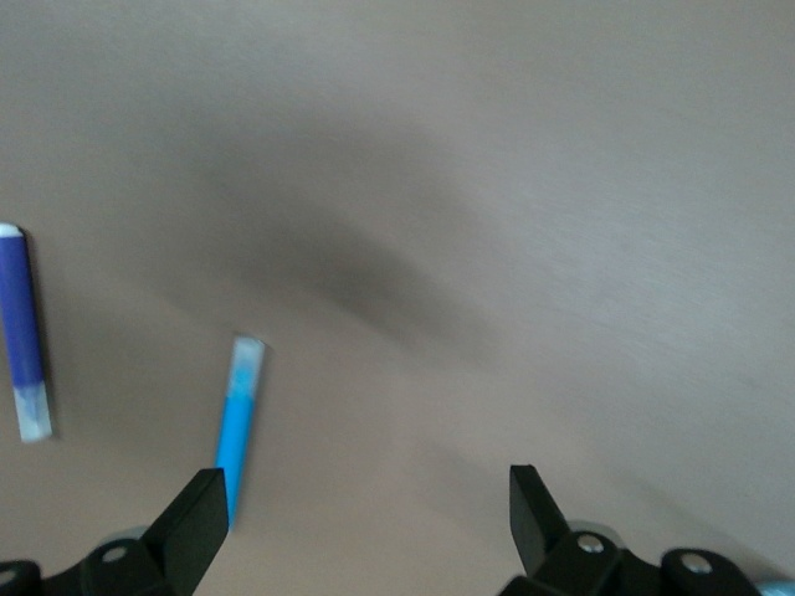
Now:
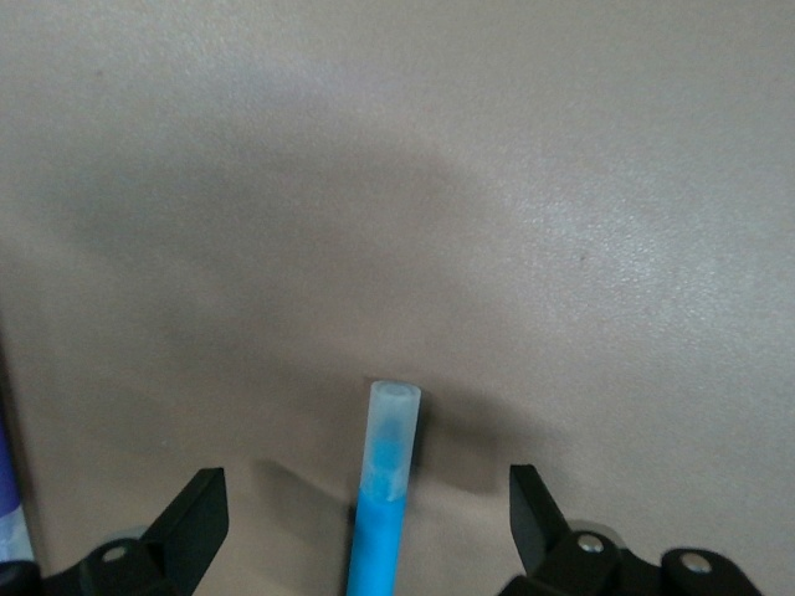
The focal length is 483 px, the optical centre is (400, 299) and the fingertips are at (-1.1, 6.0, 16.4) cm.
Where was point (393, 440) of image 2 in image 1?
[242, 368]
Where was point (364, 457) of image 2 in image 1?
[230, 376]
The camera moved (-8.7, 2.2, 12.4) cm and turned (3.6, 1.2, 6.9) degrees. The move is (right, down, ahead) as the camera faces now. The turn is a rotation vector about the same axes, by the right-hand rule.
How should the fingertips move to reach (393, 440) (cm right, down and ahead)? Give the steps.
Match in image 1: (242, 368)
Lens distortion: small
Corrected for the turn = (242, 368) rotated by (-3.6, -1.2, -6.9) degrees = (240, 419)
Disparity in x = 240 − 393 = -153 px
Pixels from centre = 240 − 400 = -160 px
Depth = (focal length × move right − pixels from centre × move ahead) / disparity = (483 × (-8.7) − (-160) × 12.4) / (-153) = (-4202.1 − (-1984)) / (-153) = -2218.1 / (-153) = 14.5 cm
Right of the camera = (x − centre x) × depth / focal length = (393 − 400) × 14.5 / 483 = -0.2 cm
Down from the camera = (y − centre y) × depth / focal length = (440 − 299) × 14.5 / 483 = 4.2 cm
From the fingertips = (right, down, depth) − fingertips = (-0.2, 4.2, 14.5) − (-1.1, 6.0, 16.4) = (0.9, -1.8, -1.9) cm
Is that point where the fingertips would close? no
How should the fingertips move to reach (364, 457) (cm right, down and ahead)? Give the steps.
Match in image 1: (230, 376)
Lens distortion: small
Corrected for the turn = (230, 376) rotated by (-3.6, -1.2, -6.9) degrees = (229, 429)
Disparity in x = 229 − 364 = -135 px
Pixels from centre = 229 − 400 = -171 px
Depth = (focal length × move right − pixels from centre × move ahead) / disparity = (483 × (-8.7) − (-171) × 12.4) / (-135) = (-4202.1 − (-2120.4)) / (-135) = -2081.7 / (-135) = 15.4 cm
Right of the camera = (x − centre x) × depth / focal length = (364 − 400) × 15.4 / 483 = -1.1 cm
Down from the camera = (y − centre y) × depth / focal length = (457 − 299) × 15.4 / 483 = 5.0 cm
From the fingertips = (right, down, depth) − fingertips = (-1.1, 5.0, 15.4) − (-1.1, 6.0, 16.4) = (0.0, -1.0, -1.0) cm
Is that point where the fingertips would close? maybe
